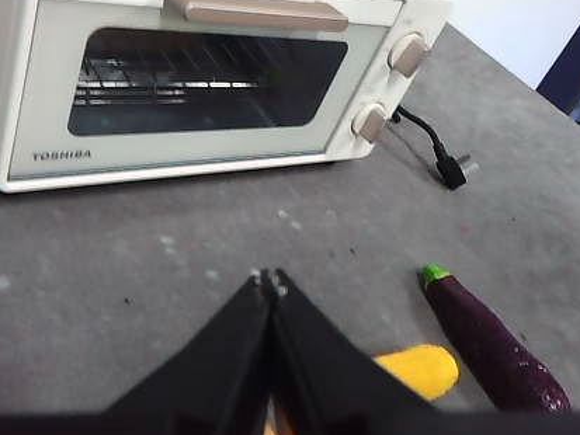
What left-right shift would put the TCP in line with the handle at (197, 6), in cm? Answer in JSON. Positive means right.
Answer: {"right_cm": -4.4}
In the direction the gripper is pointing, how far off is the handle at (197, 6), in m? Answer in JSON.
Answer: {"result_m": 0.283}
